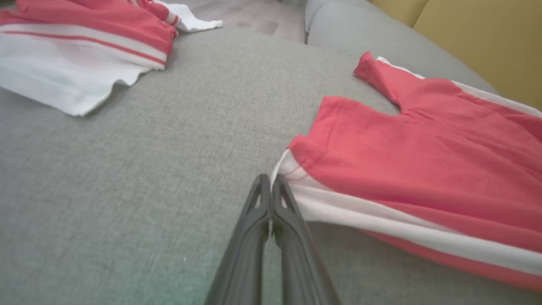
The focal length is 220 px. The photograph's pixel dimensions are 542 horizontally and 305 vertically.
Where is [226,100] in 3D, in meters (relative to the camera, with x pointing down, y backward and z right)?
(-0.044, -0.188, -0.038)

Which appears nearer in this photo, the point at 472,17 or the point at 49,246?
the point at 49,246

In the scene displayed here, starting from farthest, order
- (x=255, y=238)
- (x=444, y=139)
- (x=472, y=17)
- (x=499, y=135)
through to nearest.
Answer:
(x=472, y=17) → (x=499, y=135) → (x=444, y=139) → (x=255, y=238)

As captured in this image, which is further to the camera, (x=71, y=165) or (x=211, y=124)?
(x=211, y=124)

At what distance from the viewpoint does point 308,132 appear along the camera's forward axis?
0.180m

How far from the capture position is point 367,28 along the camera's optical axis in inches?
29.74

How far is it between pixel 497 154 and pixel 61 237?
0.331 metres

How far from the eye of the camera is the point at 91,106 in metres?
0.146

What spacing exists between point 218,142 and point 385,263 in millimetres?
130

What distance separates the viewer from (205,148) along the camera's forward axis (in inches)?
5.85

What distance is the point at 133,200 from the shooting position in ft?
0.384

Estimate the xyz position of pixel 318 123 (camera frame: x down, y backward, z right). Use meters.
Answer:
(-0.024, -0.179, 0.039)

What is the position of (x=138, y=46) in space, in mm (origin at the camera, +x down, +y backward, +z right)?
(-94, -191, -117)

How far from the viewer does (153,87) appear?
18.3 centimetres

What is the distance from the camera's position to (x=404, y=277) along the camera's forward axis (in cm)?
11.8

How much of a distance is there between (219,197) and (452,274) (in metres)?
0.149

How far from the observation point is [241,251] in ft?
0.207

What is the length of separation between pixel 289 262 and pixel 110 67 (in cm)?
21.5

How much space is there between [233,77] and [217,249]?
0.167 m

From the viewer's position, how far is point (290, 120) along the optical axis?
7.33 inches

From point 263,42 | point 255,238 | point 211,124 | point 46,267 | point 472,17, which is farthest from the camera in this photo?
point 472,17

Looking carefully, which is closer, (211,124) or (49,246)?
(49,246)

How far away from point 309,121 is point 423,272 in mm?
132
